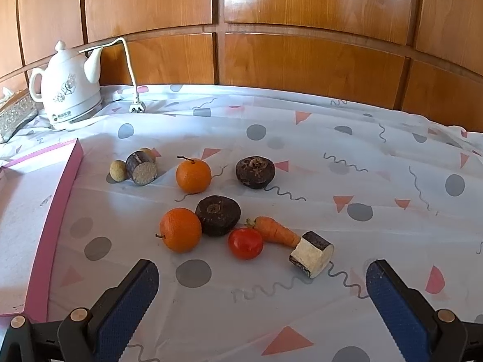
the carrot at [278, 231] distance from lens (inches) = 9.0
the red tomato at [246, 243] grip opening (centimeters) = 3.1
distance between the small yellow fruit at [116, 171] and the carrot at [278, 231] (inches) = 8.2
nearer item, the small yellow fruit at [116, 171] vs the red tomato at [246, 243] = red tomato
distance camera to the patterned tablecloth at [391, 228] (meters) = 0.248
